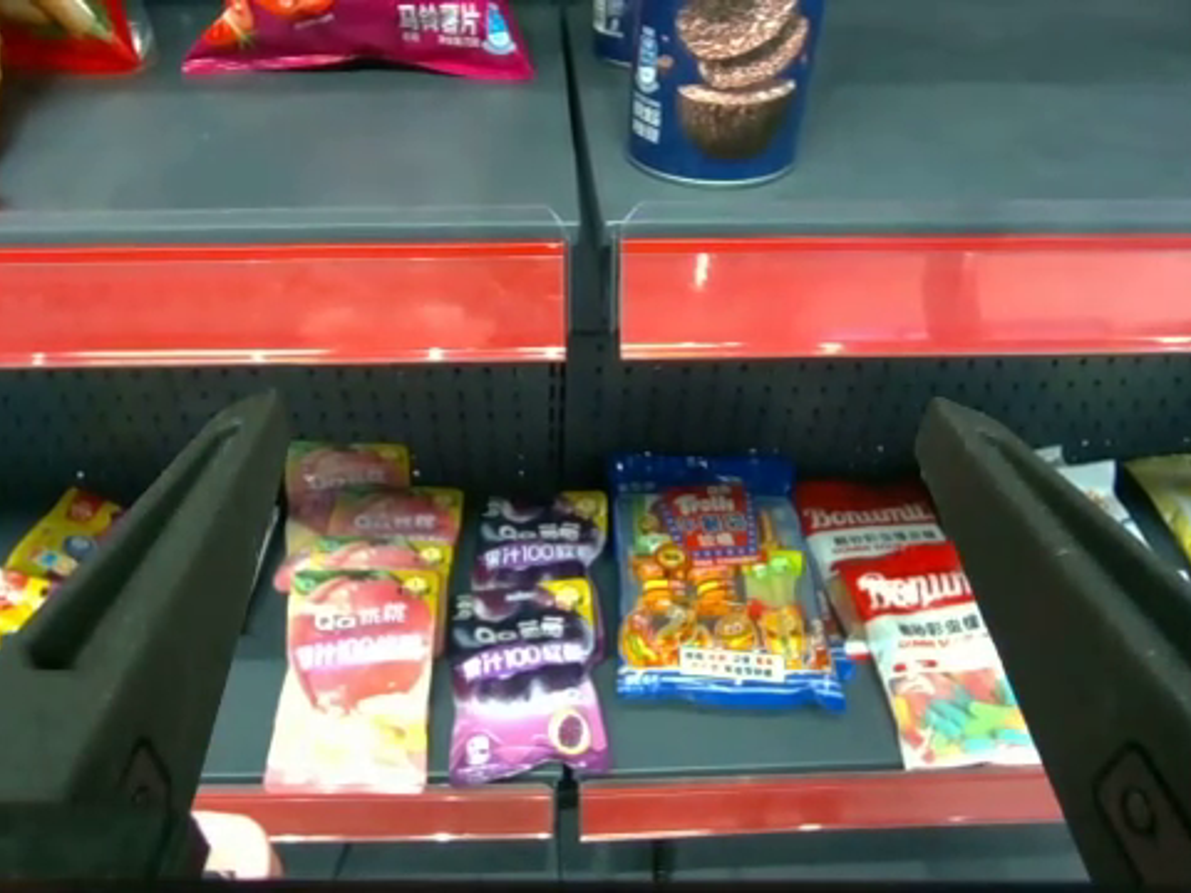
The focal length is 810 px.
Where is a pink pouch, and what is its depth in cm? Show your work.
Position in the image: (291, 40)
Edges: (199, 39), (519, 39)
Size in the image = 519 - 199 = 320 px
Physical size: about 15.6 cm
Depth = focal length * physical size / size in the image = 810 * 15.6 / 320 = 39.5 cm
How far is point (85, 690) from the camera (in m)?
0.073
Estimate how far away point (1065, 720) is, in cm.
9.2
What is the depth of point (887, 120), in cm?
34.1
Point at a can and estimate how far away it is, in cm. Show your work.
Position in the image: (723, 73)
Edges: (633, 81), (804, 96)
Size in the image = sqrt((804 - 633)^2 + (96 - 81)^2) = 172 px
Physical size: about 6.0 cm
Depth = focal length * physical size / size in the image = 810 * 6.0 / 172 = 28.3 cm
